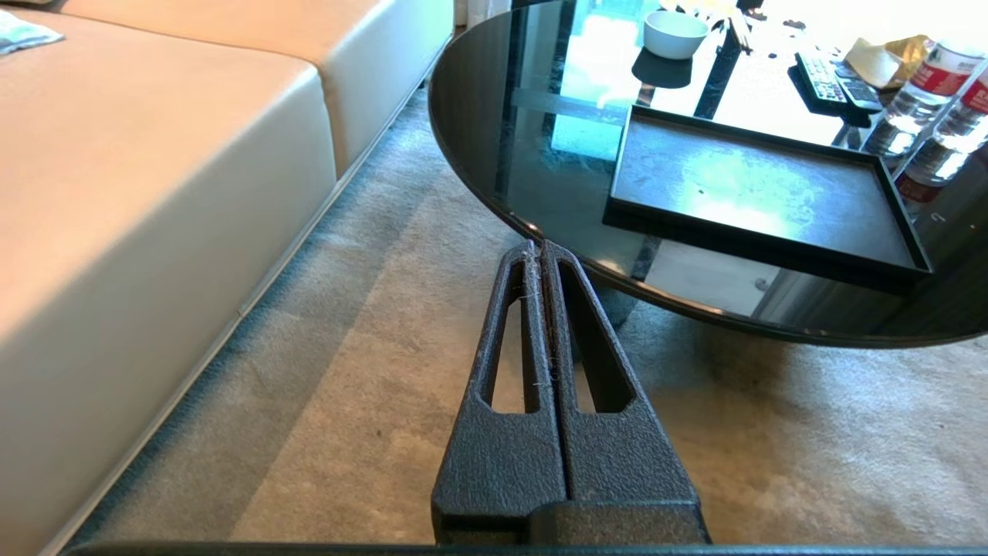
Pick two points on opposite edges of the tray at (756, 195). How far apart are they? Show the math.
Physical size ≈ 36.0 cm
Edges: (617, 163), (913, 231)
Size in the image = √((913 - 617)² + (231 - 163)²) = 304 px
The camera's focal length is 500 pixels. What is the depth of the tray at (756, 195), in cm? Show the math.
Distance from the camera = focal length × physical size / size in the image = 500 × 36.0 / 304 = 59.2 cm
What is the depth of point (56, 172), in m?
0.610
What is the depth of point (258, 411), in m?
0.867
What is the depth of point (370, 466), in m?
0.816
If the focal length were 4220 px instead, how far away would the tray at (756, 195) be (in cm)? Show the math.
Distance from the camera = focal length × physical size / size in the image = 4220 × 36.0 / 304 = 499.7 cm
